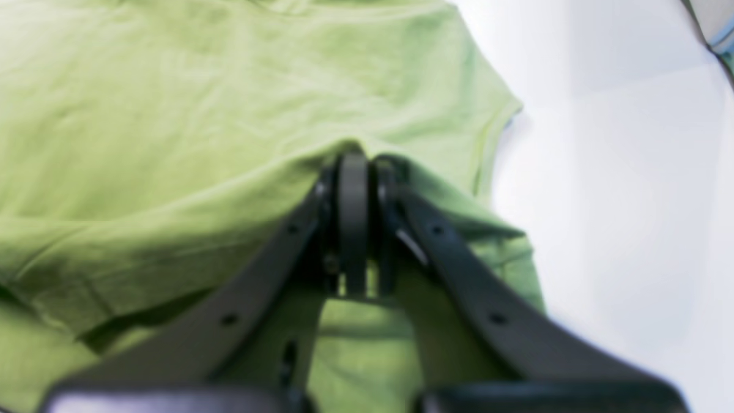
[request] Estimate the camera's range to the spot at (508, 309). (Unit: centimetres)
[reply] 6.0 cm.
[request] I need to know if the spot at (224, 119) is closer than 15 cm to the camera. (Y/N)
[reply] N.
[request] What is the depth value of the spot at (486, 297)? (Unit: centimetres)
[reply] 6.3 cm.
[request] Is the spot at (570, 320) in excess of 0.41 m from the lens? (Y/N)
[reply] N.
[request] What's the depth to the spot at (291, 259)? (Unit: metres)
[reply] 0.074 m.
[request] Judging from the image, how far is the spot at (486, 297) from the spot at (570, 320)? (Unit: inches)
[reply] 5.3 in.
